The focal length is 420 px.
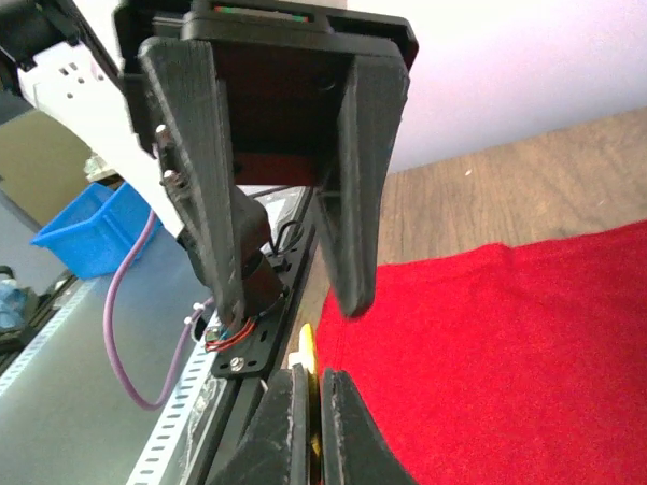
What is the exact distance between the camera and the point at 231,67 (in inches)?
5.13

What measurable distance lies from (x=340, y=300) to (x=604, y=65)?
24.19 inches

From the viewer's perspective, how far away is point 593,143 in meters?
0.497

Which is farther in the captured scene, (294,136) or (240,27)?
(294,136)

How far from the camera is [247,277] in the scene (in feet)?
1.486

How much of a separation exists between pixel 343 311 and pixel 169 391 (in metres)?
0.400

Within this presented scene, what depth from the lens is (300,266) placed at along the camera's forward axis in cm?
53.3

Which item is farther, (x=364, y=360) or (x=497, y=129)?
(x=497, y=129)

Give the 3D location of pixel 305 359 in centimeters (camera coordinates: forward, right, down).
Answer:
(10.0, -0.4, 2.8)

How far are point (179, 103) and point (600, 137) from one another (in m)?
0.544

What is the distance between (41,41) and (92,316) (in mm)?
442

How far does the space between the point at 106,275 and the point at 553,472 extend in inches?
29.64

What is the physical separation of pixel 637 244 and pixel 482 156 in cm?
25.0

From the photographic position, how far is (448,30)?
1.833 feet

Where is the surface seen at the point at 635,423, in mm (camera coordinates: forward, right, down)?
(259, 195, 113)

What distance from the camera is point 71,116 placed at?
1.243 feet

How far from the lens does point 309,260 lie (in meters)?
0.547

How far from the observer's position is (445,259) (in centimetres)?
44.2

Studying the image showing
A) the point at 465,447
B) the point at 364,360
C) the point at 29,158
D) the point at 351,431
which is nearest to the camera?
the point at 351,431

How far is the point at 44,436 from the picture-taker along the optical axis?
0.484 metres

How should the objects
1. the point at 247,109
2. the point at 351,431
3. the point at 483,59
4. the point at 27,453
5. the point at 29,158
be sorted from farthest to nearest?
the point at 29,158
the point at 483,59
the point at 27,453
the point at 247,109
the point at 351,431

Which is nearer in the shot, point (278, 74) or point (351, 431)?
point (351, 431)

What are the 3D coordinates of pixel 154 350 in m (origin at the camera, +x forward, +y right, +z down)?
(0.528, -0.214, 0.136)
